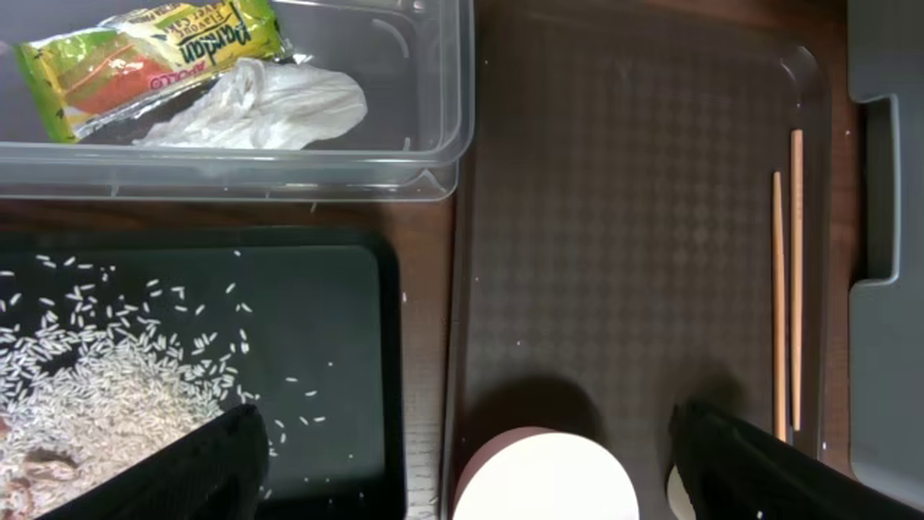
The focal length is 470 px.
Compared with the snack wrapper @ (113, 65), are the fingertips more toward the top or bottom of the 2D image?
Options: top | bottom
bottom
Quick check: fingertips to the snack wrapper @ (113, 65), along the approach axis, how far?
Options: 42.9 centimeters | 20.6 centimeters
20.6 centimeters
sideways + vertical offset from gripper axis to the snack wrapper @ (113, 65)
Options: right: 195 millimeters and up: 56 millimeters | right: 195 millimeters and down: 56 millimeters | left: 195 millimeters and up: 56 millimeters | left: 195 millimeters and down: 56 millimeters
left: 195 millimeters and up: 56 millimeters
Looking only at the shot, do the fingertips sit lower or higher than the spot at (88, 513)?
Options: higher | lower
higher
